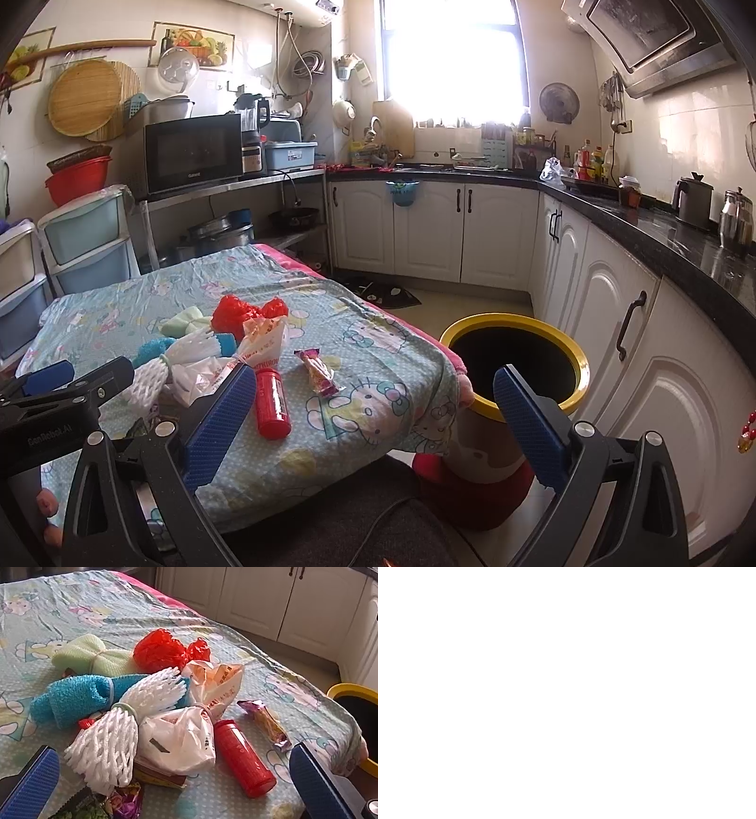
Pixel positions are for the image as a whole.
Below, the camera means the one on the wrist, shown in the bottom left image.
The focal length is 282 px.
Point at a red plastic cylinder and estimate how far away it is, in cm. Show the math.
Location: (243, 756)
Edge pixels: (228, 767), (253, 749)
Apparent size = √((253 − 228)² + (767 − 749)²) = 31 px
Physical size ≈ 3.0 cm
Depth = focal length × physical size / apparent size = 282 × 3.0 / 31 = 27.3 cm
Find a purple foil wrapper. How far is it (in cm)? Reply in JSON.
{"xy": [127, 802], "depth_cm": 21.4}
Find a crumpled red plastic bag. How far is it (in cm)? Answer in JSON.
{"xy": [166, 652], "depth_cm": 34.7}
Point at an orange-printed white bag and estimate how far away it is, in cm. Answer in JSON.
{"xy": [216, 682], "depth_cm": 32.3}
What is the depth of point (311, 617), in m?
1.48
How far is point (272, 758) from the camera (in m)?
0.29
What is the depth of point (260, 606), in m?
1.59
